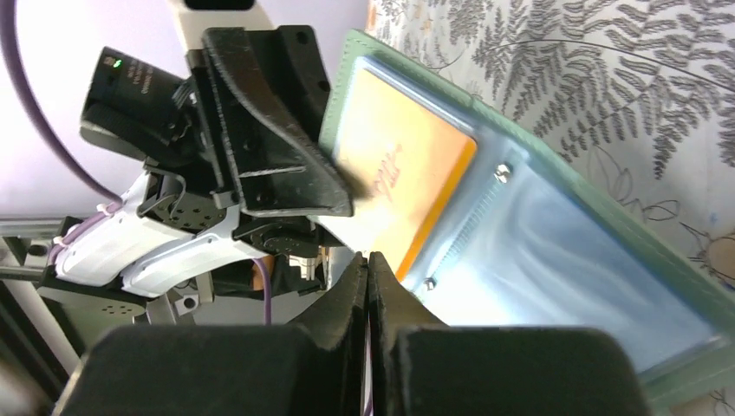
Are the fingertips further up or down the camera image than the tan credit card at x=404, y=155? In the camera image, the fingertips appear further down.
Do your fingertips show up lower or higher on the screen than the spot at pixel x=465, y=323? The fingertips are higher in the photo.
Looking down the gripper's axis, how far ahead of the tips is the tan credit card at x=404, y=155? 2.6 centimeters along the approach axis.
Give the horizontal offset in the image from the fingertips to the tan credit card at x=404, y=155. Approximately 1.3 centimeters right.
